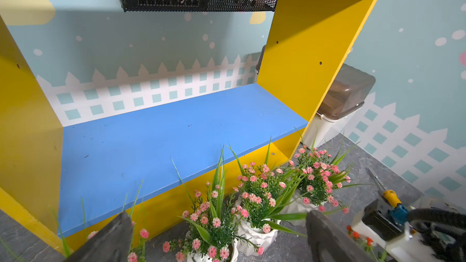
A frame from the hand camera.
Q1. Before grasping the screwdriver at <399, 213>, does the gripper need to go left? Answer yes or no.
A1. no

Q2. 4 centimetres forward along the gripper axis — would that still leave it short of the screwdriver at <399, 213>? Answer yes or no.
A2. yes

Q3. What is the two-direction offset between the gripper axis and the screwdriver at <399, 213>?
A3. 22.6 centimetres to the right; 10.3 centimetres down

